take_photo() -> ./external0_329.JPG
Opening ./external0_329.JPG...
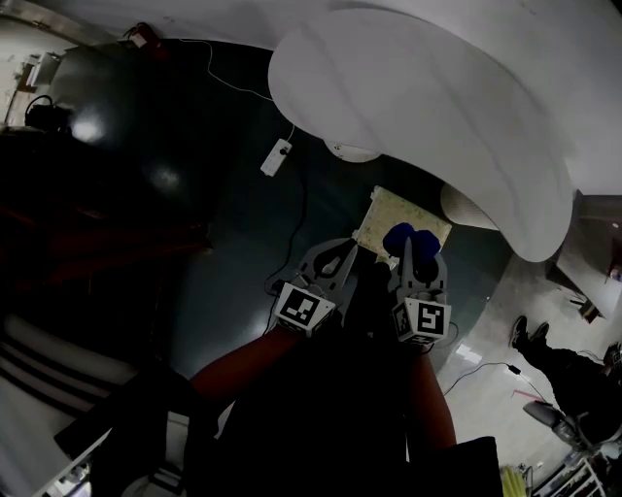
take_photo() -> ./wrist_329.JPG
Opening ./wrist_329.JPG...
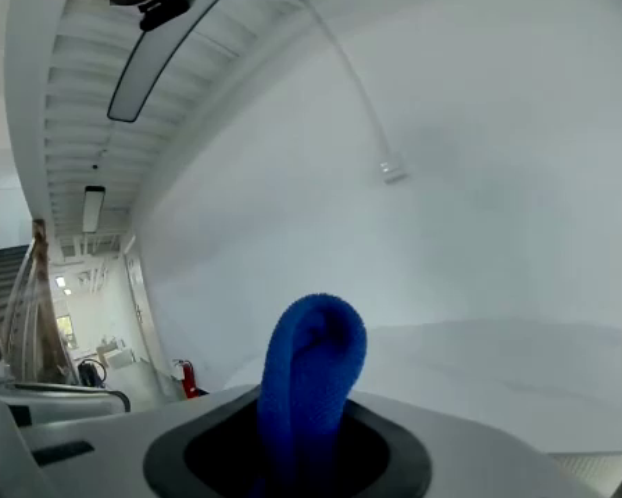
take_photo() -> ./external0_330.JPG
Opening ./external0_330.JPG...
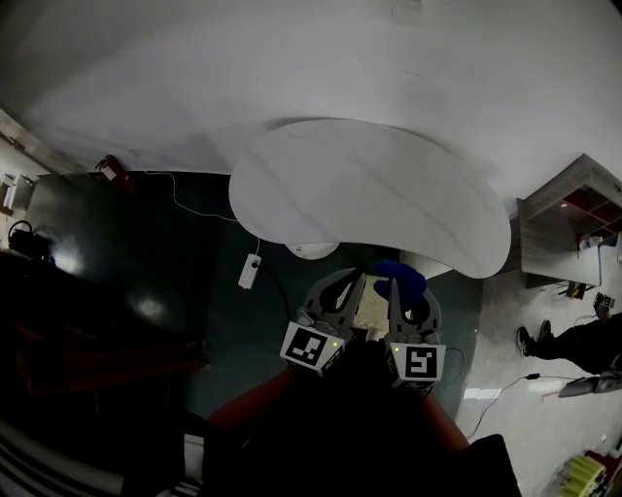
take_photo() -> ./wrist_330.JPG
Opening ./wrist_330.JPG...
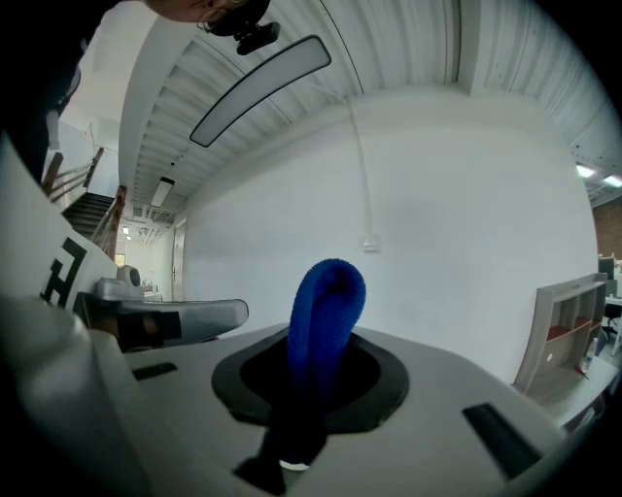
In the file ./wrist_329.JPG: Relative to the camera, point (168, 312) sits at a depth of 1.95 metres.
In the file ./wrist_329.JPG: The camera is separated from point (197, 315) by 1.57 metres.
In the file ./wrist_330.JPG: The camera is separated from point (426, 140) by 0.62 metres.
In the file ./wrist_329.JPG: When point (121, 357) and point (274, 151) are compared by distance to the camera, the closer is point (274, 151).
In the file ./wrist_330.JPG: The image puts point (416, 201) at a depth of 0.65 metres.
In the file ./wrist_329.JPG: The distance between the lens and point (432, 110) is 0.65 metres.
